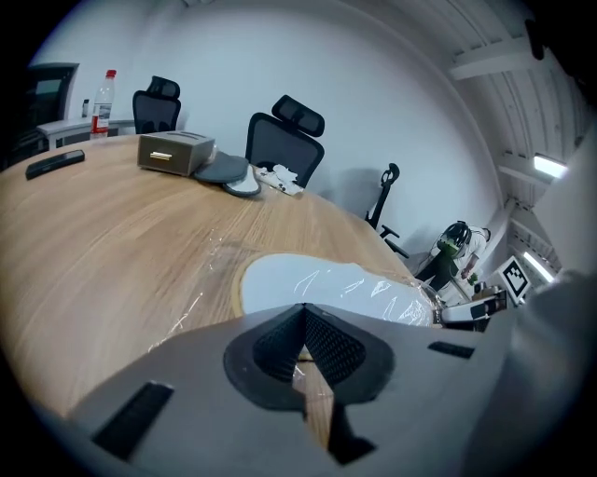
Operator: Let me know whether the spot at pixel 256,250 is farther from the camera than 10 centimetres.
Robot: Yep
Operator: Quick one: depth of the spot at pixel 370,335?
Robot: Around 6.2 centimetres
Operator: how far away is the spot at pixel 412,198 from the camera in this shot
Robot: Around 144.4 centimetres
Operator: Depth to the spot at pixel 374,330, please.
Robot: Around 6.7 centimetres
